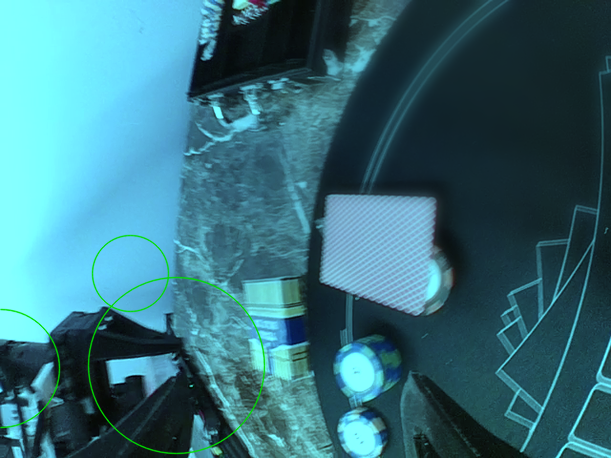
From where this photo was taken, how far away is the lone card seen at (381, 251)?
Approx. 190 millimetres

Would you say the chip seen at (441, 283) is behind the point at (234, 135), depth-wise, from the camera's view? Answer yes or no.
No

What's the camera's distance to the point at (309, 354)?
Approx. 266 millimetres

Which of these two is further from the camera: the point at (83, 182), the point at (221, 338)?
The point at (83, 182)

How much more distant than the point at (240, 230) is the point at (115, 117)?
Approx. 129 millimetres

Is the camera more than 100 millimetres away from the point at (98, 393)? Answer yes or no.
Yes

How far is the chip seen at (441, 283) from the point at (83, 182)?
Approx. 576 millimetres

